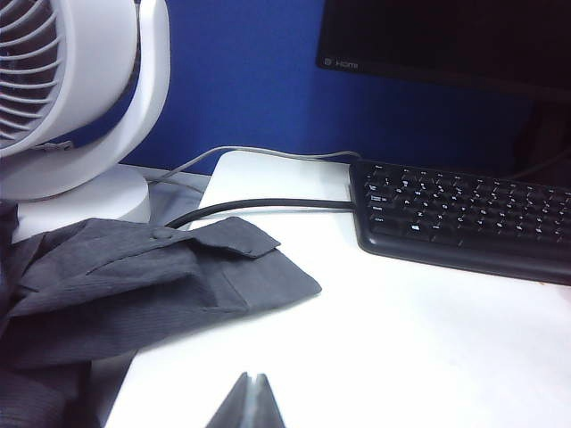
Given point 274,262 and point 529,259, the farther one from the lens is point 529,259.
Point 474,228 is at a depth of 37 cm.
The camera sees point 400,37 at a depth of 37 cm.
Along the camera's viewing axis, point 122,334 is 21 cm out.
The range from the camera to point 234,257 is 29 cm.
